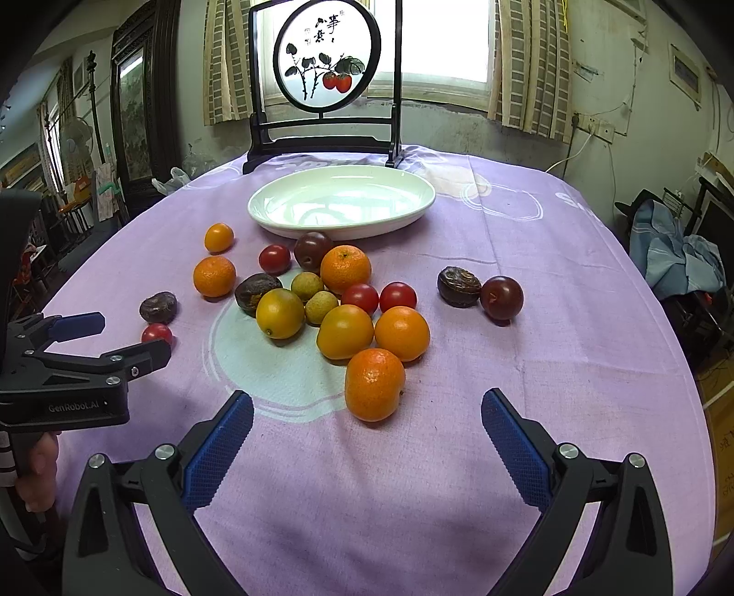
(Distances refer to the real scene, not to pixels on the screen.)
The Euclidean distance from pixel (489, 289) to pixel (128, 269) measures 18.0 in.
Pixel (304, 416) and pixel (247, 267) sit about 7.4 in from each other.
The distance between the lens and pixel (227, 492) is 5.0 in.
The range from the camera to pixel (247, 267) is 11.3 in.
Of pixel (171, 162) and pixel (489, 289), the shallower in depth is pixel (489, 289).
From pixel (227, 492) to pixel (171, 162) it is 70.6 in.
From where the picture was taken, pixel (304, 416) is about 6.6 in away.
